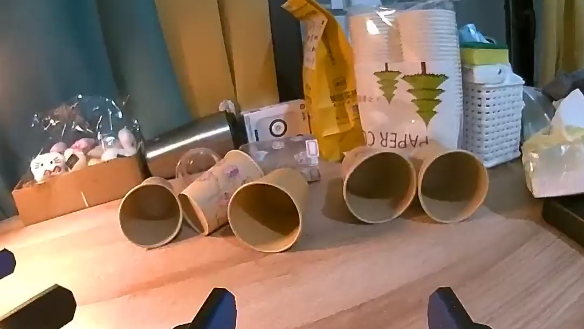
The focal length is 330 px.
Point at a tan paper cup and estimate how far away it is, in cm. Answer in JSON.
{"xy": [379, 182], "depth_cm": 36.2}
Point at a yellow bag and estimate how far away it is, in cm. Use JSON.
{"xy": [329, 60], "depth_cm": 45.3}
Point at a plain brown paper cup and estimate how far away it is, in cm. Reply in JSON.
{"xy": [451, 177], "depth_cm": 33.3}
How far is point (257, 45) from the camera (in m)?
0.508
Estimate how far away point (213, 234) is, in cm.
34.0
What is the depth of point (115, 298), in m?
0.250
